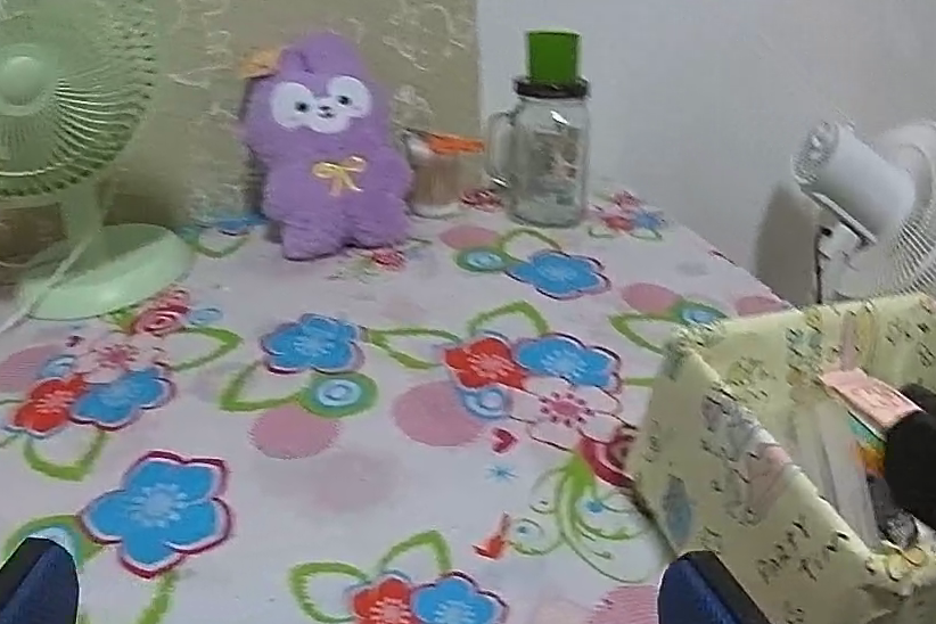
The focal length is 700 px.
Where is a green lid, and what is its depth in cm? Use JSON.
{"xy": [549, 50], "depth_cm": 59.1}
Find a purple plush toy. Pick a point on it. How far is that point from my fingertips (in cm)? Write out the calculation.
Where the fingertips would meet: at (363, 528), depth ≈ 13.1 cm
Purple plush toy: at (314, 122), depth ≈ 61.1 cm
Forward = object depth − fingertip depth = 61.1 − 13.1 = 48.0 cm
Right of the fingertips ≈ -4.5 cm
Down from the fingertips ≈ -23.6 cm
Distance = √(forward² + right² + down²) = √(48.0² + (-4.5)² + (-23.6)²) = 53.7 cm
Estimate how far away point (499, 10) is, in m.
0.69
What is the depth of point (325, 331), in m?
0.51
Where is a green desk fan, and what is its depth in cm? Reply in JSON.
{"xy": [24, 50], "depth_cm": 41.3}
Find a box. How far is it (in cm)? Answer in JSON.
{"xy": [713, 476], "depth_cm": 25.8}
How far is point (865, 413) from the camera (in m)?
0.28
